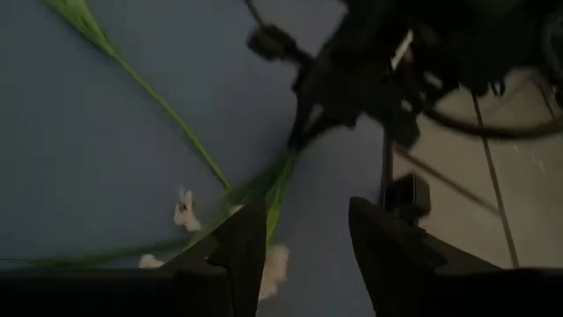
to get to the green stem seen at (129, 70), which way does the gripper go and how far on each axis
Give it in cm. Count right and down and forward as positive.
-16.2, -4.5, 19.5
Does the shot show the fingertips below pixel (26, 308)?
no
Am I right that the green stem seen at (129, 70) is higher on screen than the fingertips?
yes
